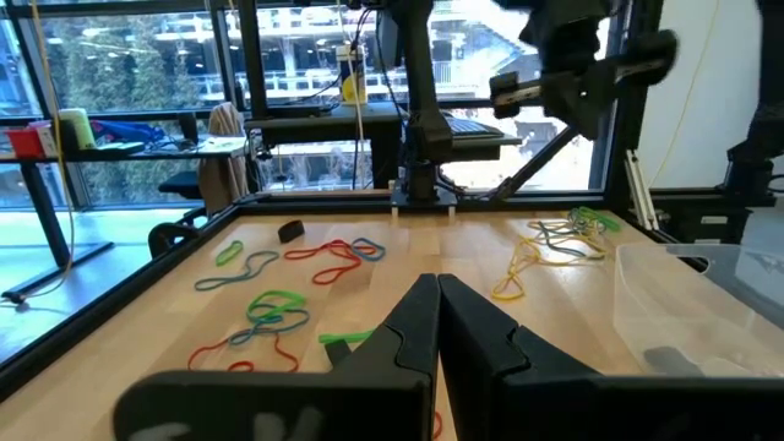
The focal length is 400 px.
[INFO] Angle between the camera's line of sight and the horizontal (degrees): 20 deg
